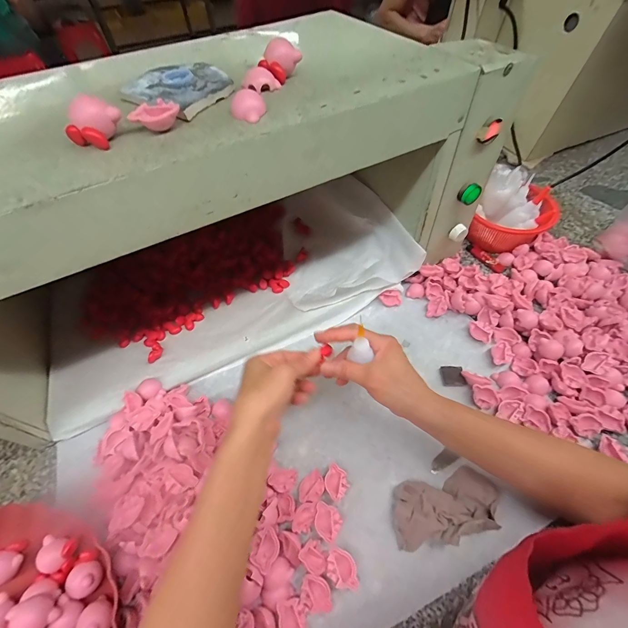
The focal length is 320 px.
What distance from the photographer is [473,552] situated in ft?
1.073

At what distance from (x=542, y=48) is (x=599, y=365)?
0.662 m

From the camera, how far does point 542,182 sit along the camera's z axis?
0.706 meters

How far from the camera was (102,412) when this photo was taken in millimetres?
408

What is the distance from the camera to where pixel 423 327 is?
0.488 meters

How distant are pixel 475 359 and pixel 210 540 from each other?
0.396 m

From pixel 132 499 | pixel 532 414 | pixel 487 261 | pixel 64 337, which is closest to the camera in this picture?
pixel 132 499

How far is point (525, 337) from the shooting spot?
47.4cm

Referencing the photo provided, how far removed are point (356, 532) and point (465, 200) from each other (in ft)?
1.421

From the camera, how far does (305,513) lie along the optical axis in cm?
34.9

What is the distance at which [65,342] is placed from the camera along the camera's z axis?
1.498 ft

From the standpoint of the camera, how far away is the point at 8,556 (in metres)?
0.322

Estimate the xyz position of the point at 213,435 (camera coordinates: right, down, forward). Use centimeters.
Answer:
(-12.1, 14.7, 38.4)

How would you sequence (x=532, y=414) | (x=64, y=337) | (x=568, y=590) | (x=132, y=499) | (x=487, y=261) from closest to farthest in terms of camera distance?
1. (x=568, y=590)
2. (x=132, y=499)
3. (x=532, y=414)
4. (x=64, y=337)
5. (x=487, y=261)

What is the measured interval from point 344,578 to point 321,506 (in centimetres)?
6.4

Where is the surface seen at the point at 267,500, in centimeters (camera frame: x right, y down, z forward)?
(-5.0, 20.4, 34.6)

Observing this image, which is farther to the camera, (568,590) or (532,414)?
(532,414)

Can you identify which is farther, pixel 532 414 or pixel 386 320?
pixel 386 320

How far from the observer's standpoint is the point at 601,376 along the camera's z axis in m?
0.409

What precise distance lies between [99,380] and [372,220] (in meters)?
0.468

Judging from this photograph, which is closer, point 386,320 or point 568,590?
point 568,590

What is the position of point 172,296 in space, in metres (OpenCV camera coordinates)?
(-0.223, -0.028, 0.499)

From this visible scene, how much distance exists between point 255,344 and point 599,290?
1.740 ft
